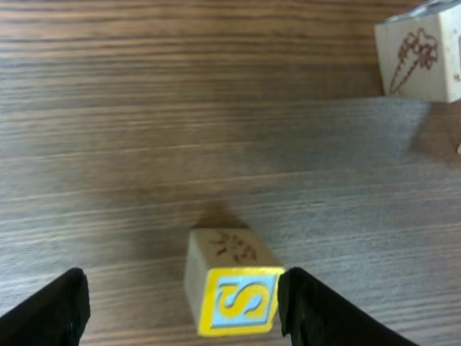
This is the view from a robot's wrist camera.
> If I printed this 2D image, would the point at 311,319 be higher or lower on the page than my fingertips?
In the 2D image, the point at 311,319 appears lower than the fingertips.
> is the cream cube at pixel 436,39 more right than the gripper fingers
Yes
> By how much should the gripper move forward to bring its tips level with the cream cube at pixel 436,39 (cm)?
About 3.8cm along the axis.
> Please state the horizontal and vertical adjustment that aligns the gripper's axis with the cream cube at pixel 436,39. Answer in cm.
It's 8.0cm to the right and 6.7cm up in the gripper's frame.
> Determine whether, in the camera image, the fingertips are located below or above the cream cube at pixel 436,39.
The fingertips appear below the cream cube at pixel 436,39 in the camera image.
